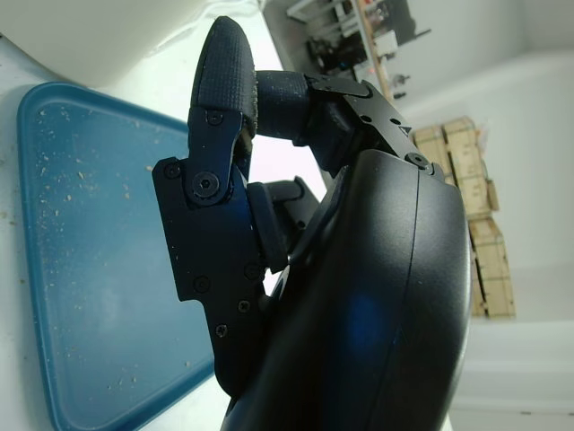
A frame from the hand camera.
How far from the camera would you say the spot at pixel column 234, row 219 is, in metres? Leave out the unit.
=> 0.072
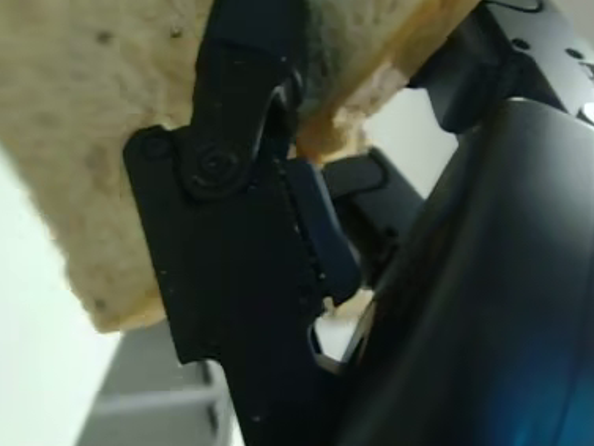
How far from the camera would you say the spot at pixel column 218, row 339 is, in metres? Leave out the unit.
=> 0.076
